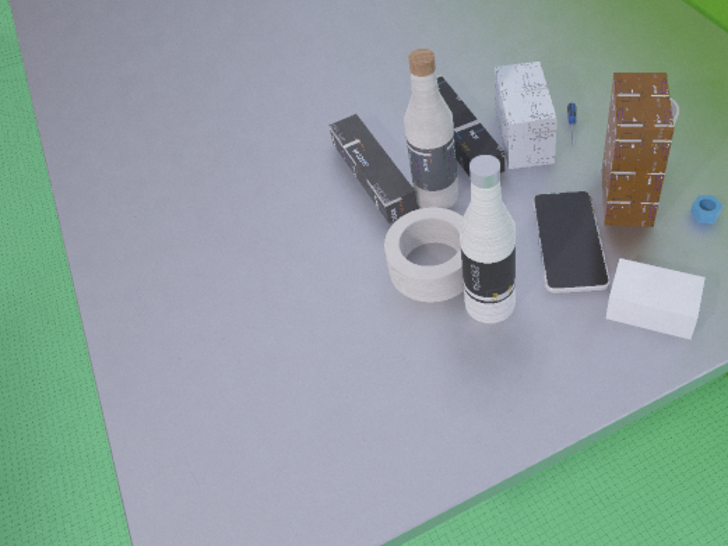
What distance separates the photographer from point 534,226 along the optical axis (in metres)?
0.98

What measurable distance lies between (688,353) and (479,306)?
23.5cm

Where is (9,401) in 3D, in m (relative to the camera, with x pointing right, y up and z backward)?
(-0.869, -0.313, -1.974)

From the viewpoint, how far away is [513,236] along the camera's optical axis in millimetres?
799

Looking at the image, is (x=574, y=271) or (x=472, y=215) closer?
(x=472, y=215)

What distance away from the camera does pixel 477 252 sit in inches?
31.50

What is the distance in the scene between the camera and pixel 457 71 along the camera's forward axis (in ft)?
3.91

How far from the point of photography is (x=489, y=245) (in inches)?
31.06

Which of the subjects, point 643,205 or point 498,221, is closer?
point 498,221

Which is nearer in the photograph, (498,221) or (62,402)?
(498,221)

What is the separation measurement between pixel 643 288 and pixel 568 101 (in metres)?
0.38

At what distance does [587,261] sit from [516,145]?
0.19 metres

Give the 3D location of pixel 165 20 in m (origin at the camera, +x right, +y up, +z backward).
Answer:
(-0.360, 0.459, -1.396)

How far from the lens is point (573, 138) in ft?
3.46

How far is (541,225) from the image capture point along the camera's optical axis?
96.7 cm

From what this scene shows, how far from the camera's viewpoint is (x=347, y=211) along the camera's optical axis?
1042 mm

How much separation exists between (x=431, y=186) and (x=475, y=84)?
273 millimetres
